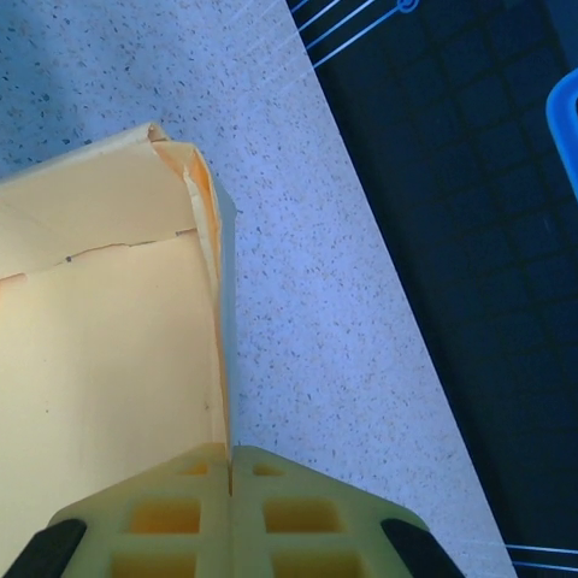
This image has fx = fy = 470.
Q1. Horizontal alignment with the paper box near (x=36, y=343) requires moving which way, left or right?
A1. left

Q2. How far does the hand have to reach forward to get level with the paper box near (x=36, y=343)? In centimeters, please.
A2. 6.3

